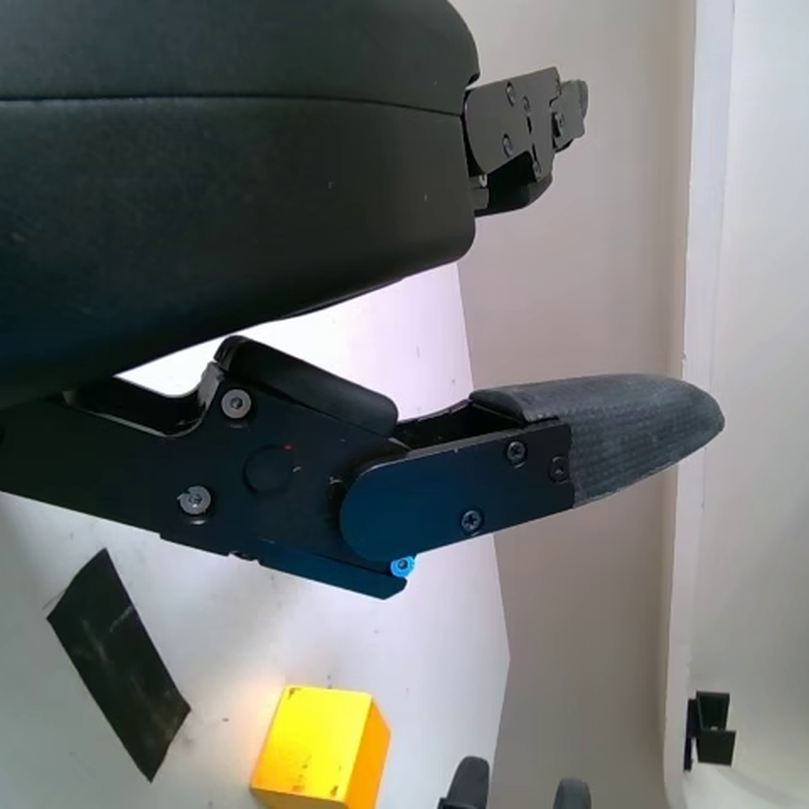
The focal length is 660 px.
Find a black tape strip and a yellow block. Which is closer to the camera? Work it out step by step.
Black tape strip: at (95, 622), depth ≈ 19.6 cm
Yellow block: at (327, 742), depth ≈ 29.4 cm
Compare the depths: 19.6 < 29.4
Closer: black tape strip
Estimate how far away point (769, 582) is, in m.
0.785
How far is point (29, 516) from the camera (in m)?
0.175
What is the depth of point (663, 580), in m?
0.780
